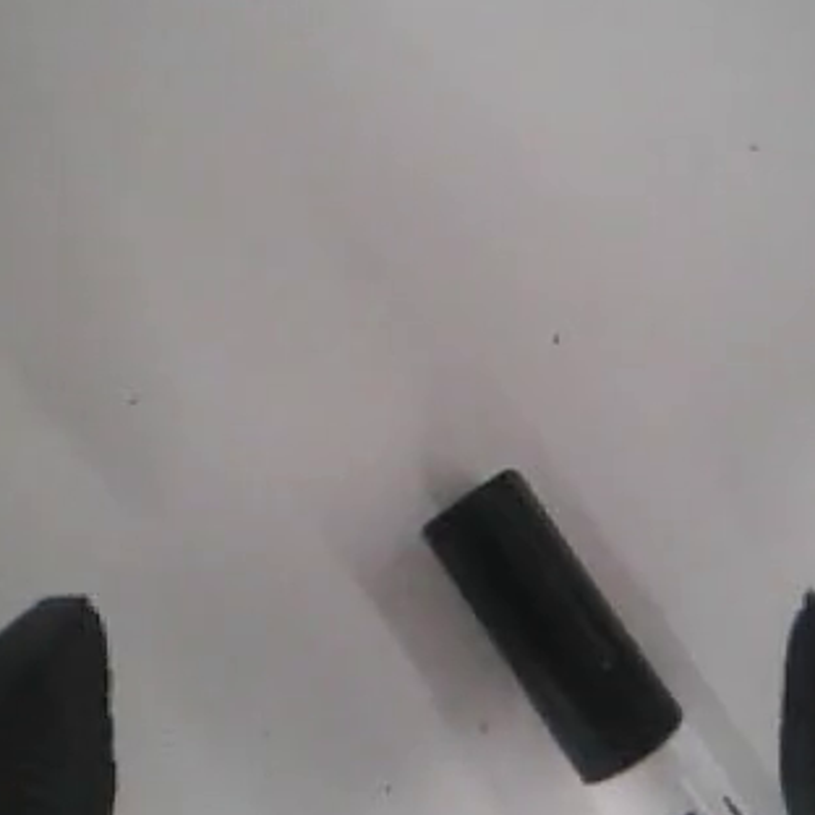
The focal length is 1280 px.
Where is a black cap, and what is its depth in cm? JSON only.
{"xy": [604, 703], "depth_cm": 15.3}
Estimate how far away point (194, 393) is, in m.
0.179
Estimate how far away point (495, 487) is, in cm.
16.1
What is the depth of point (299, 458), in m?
0.178
